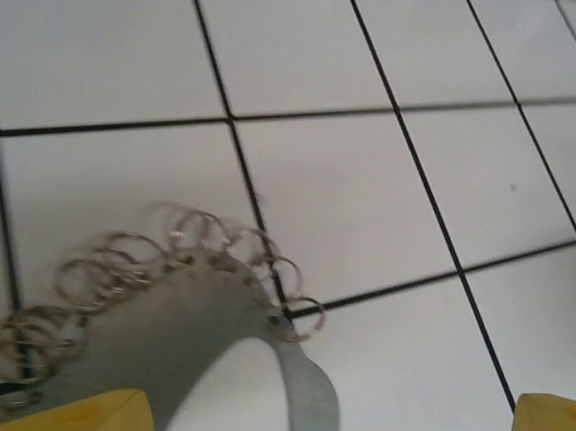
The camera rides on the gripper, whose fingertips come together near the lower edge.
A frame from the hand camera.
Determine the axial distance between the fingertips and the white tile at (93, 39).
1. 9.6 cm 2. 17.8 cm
2
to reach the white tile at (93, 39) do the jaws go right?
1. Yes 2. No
2
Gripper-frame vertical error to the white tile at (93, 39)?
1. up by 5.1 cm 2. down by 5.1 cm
1
